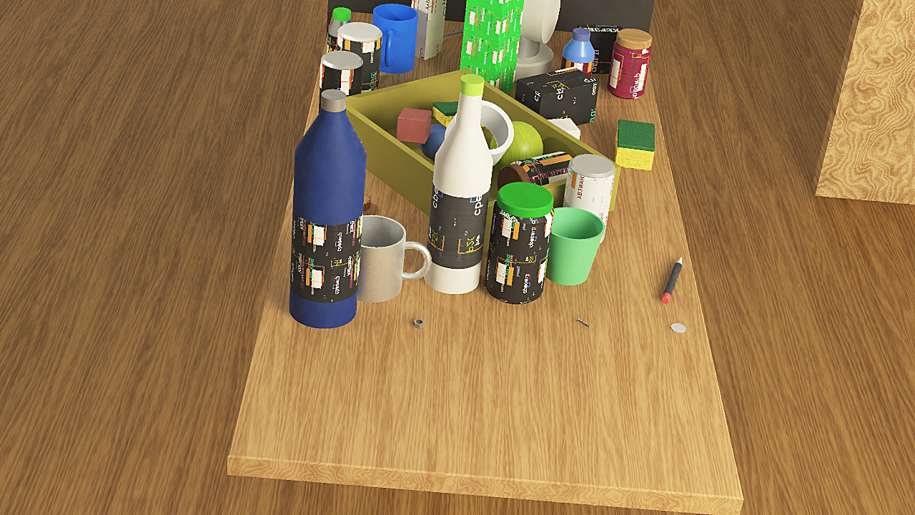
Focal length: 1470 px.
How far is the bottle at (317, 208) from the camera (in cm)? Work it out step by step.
Physical size ≈ 8.6 cm
Edges: (292, 207), (362, 210)
Size in pixels = √((362 − 292)² + (210 − 207)²) = 70 px
Distance = focal length × physical size / size in pixels = 1470 × 8.6 / 70 = 180.6 cm
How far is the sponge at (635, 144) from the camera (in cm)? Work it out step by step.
Physical size ≈ 6.3 cm
Edges: (614, 142), (654, 147)
Size in pixels = √((654 − 614)² + (147 − 142)²) = 40 px
Distance = focal length × physical size / size in pixels = 1470 × 6.3 / 40 = 231.5 cm
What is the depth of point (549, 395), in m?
1.82
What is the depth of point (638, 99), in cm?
257.2
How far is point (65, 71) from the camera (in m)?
4.11
